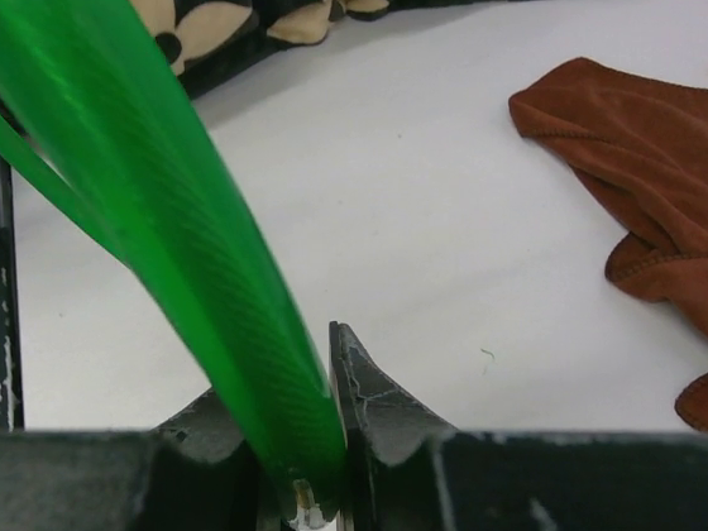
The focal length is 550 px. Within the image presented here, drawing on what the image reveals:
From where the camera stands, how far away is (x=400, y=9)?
23.14 inches

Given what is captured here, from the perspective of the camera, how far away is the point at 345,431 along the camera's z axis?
8.0 centimetres

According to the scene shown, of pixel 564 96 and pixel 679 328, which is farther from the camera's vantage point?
pixel 564 96

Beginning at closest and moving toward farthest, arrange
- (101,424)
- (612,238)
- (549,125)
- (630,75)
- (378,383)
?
(378,383) → (101,424) → (612,238) → (549,125) → (630,75)

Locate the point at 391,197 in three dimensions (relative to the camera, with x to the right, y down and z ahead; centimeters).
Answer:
(2.9, -5.4, 44.3)

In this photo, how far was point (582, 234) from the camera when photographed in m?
0.410

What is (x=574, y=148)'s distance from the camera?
43.9 cm

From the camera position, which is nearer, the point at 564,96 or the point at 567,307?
the point at 567,307

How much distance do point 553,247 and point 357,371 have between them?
0.335 metres

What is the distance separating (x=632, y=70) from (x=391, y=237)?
28.2 centimetres

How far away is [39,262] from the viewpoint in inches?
17.08

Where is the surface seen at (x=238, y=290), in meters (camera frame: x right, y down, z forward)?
(-0.013, 0.003, 0.061)

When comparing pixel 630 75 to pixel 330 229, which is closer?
pixel 330 229

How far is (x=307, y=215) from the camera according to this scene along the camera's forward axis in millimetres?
439

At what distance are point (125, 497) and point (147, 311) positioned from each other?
0.395 meters

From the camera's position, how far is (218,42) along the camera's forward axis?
0.475m

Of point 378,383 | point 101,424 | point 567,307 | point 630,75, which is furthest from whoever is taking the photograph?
point 630,75

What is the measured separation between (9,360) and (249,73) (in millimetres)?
347

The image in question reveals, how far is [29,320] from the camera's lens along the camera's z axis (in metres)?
0.402

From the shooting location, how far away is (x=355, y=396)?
0.093 m

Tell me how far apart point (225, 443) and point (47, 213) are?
0.476 metres

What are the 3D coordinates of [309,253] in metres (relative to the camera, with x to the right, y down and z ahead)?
(-0.035, -0.009, 0.419)
